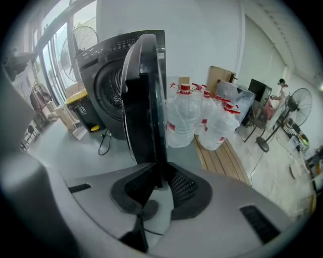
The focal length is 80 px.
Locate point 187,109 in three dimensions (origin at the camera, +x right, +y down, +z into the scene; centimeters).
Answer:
(15.9, -9.9, 47.3)

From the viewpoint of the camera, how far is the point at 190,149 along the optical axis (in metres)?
0.694

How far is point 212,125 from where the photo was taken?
0.609 m

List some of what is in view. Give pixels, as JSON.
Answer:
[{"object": "door", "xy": [143, 96]}]

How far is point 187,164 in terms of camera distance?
23.49 inches

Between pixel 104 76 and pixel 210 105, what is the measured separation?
3.021 feet

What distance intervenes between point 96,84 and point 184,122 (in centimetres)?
67.7

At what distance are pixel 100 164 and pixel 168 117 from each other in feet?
2.631

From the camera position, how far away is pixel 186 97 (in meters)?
0.471

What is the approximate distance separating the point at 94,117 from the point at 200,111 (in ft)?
3.876

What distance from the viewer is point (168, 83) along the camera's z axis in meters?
0.969

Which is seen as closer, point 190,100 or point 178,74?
point 190,100

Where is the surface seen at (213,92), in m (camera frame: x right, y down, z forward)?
(0.967, -0.634, 1.244)

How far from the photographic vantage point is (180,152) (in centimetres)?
67.3

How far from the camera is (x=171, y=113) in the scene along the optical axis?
20.81 inches

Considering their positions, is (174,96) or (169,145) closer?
(174,96)

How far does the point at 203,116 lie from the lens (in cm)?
76.0

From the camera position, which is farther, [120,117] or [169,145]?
[169,145]
